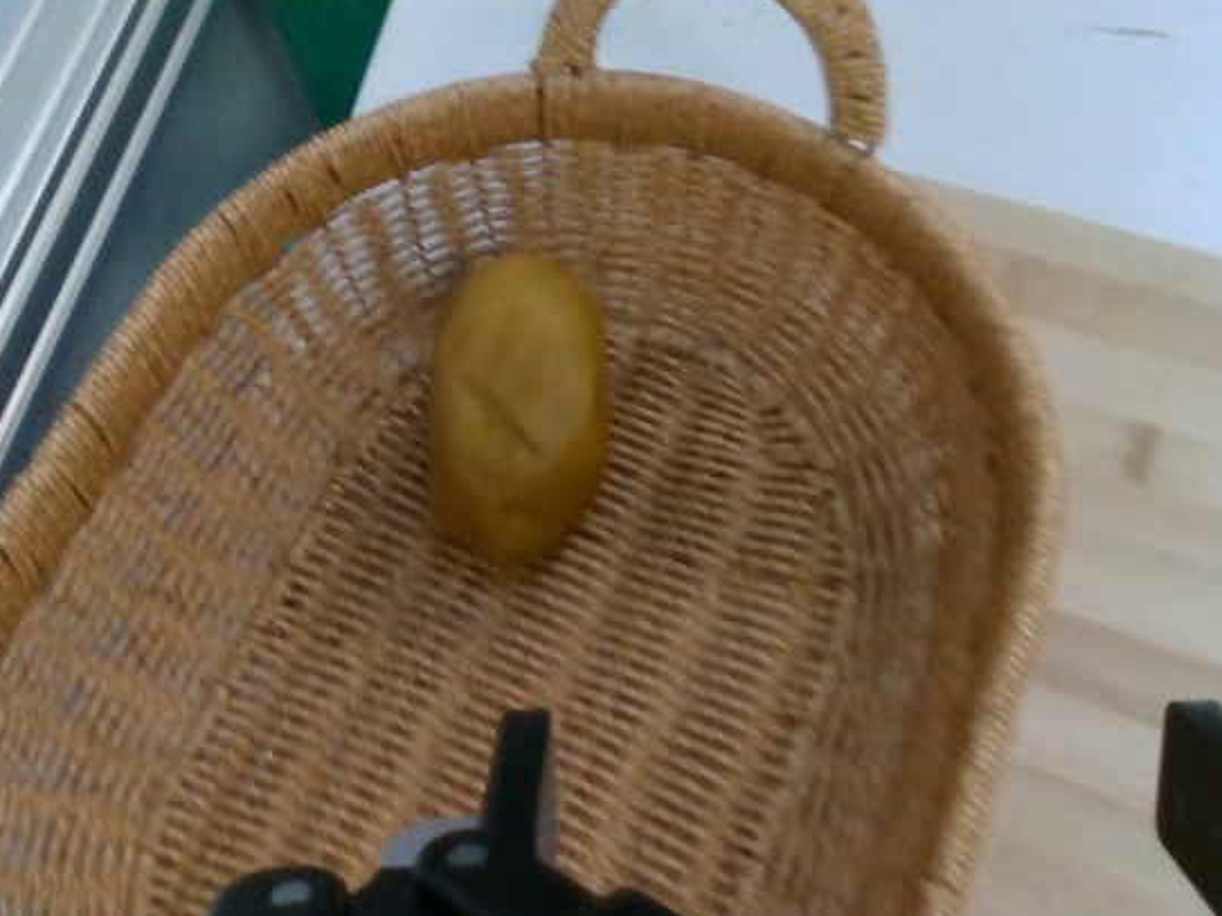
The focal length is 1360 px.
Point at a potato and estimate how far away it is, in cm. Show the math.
Location: (518, 383)
Opposite edges: (518, 255), (518, 561)
Size in the image = 561 - 255 = 306 px
True size ~ 9.1 cm
Depth = focal length * true size / size in the image = 1360 * 9.1 / 306 = 40.4 cm
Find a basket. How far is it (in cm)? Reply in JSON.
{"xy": [208, 660], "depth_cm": 41.0}
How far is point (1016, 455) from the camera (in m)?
0.350
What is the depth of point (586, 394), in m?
0.384
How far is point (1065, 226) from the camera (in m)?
0.456
